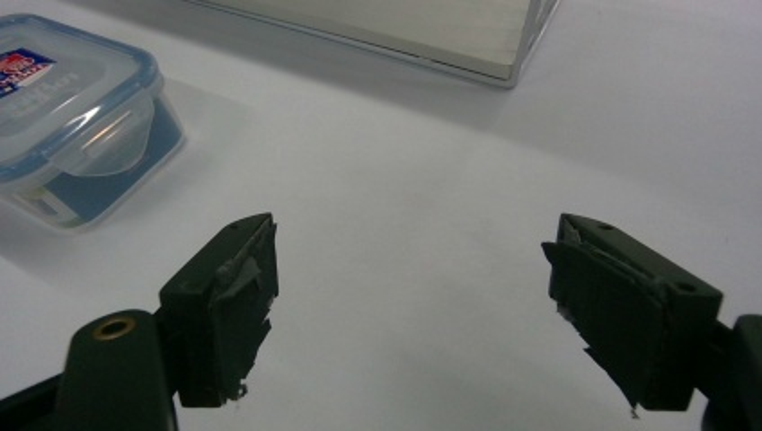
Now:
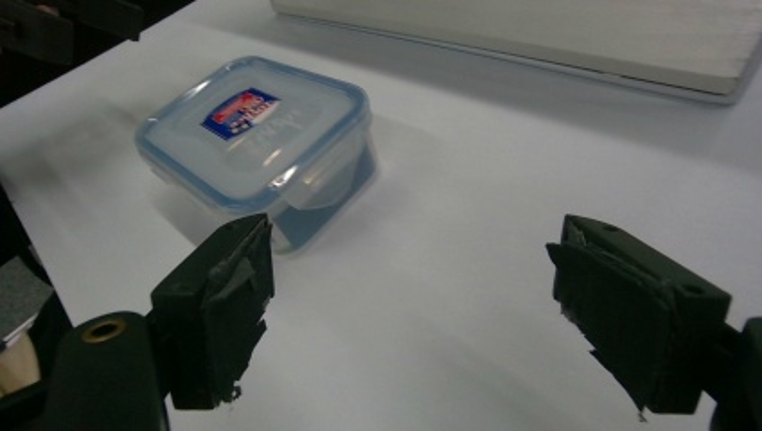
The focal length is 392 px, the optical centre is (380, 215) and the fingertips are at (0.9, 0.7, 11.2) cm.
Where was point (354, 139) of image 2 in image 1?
[139, 104]
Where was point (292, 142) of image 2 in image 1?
[65, 106]
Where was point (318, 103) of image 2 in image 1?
[100, 66]
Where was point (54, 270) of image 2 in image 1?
out of view
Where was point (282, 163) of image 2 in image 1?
[50, 127]
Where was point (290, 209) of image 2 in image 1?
[64, 175]
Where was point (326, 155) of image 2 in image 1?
[103, 119]
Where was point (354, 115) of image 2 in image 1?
[138, 80]
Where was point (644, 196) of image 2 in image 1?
[441, 166]
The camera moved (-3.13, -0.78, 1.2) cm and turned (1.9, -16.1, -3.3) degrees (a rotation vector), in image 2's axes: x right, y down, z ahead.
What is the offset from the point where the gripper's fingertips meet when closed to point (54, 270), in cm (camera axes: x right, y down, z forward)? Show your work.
In image 1: out of view, so can't triangulate
Depth by eye ~ 24.1 cm
Right of the camera ~ -20.2 cm
Down from the camera ~ 3.4 cm
From the fingertips = (right, down, depth) - fingertips = (-20.2, 3.4, 24.1) - (0.9, 0.7, 11.2) = (-21.1, 2.7, 12.9) cm
Is that point where the fingertips would close? no
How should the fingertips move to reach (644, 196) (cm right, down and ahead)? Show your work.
In image 1: (441, 166)
Lens distortion: small
Without the rotation = (441, 166) rotated by (-1.9, 16.1, 3.3) degrees = (565, 183)
Shift in x = 565 - 644 = -79 px
Pixels from centre = 565 - 380 = 185 px
Depth = (focal length * move right - pixels from centre * move ahead) / shift = (392 * (-3.13) - 185 * 1.2) / (-79) = (-1226.96 - 222) / (-79) = -1448.96 / (-79) = 18.3 cm
Right of the camera = (x - centre x) * depth / focal length = (644 - 380) * 18.3 / 392 = 12.3 cm
Down from the camera = (y - centre y) * depth / focal length = (196 - 215) * 18.3 / 392 = -0.9 cm
From the fingertips = (right, down, depth) - fingertips = (12.3, -0.9, 18.3) - (0.9, 0.7, 11.2) = (11.4, -1.6, 7.1) cm
Is that point where the fingertips would close? no
